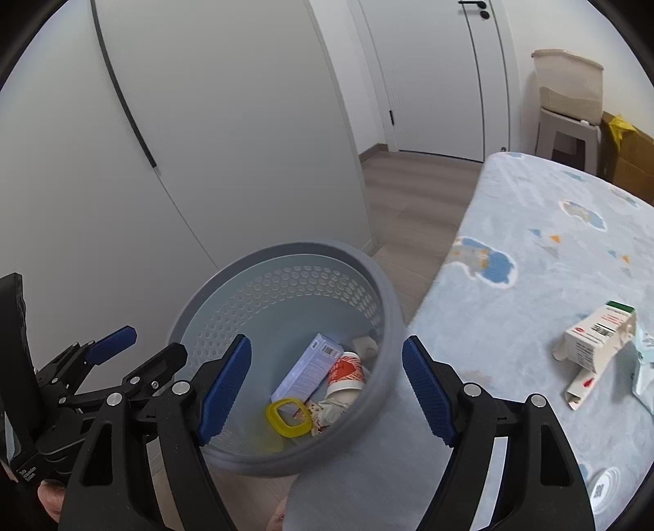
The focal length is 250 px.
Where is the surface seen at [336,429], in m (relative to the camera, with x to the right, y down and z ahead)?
(0.006, 0.100, 0.139)

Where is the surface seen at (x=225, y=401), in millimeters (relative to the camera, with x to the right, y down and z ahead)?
(-39, 49, 81)

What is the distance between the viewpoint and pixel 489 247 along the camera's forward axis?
231mm

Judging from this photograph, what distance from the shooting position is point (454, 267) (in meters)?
0.23

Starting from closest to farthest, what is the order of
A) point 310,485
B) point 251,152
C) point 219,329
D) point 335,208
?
point 310,485 < point 219,329 < point 251,152 < point 335,208

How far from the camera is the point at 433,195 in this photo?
3.631ft

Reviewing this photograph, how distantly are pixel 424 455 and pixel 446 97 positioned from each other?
62.09 inches

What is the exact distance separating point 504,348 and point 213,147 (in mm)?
535

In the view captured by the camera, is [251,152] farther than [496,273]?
Yes

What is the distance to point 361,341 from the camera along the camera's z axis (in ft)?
1.21

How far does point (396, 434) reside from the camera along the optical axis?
14.2 centimetres

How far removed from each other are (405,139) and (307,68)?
1.21 meters

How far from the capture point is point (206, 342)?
29.9cm

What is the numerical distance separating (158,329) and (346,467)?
48.9 cm

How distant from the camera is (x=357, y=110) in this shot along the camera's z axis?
4.344 feet

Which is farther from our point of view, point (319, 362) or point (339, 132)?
point (339, 132)

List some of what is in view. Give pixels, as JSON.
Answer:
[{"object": "white medicine carton", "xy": [594, 338]}, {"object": "round white lid", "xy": [605, 487]}, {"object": "crumpled pale-blue packet", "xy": [643, 363]}]

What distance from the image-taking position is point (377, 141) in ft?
5.17
